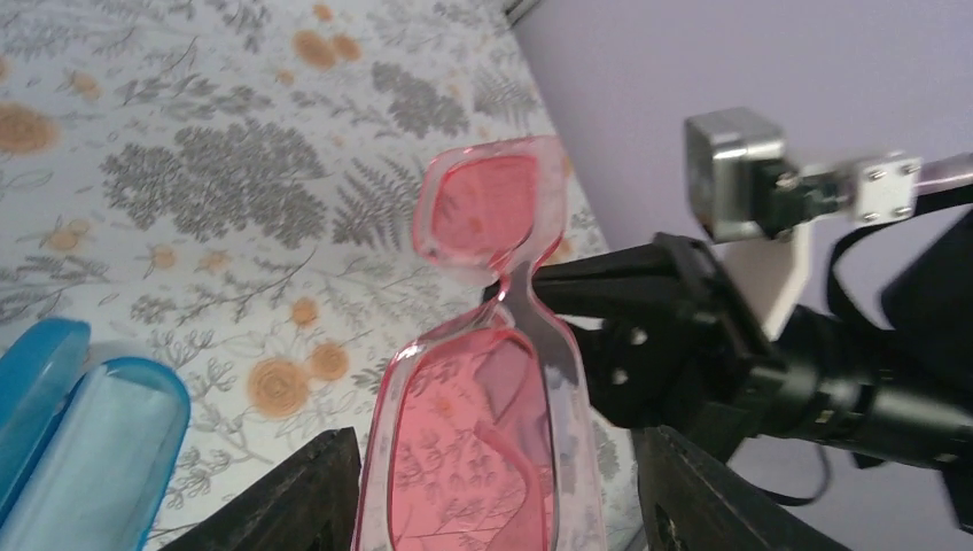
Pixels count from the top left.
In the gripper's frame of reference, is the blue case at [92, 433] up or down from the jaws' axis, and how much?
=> 10.2 cm down.
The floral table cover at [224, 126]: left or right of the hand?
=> Left.
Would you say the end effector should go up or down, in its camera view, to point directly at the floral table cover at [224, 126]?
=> Up.
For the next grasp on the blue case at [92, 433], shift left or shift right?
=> Left.
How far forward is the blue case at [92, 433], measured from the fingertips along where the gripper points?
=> 11.2 cm.
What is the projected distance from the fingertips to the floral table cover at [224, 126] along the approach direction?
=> 29.7 cm.
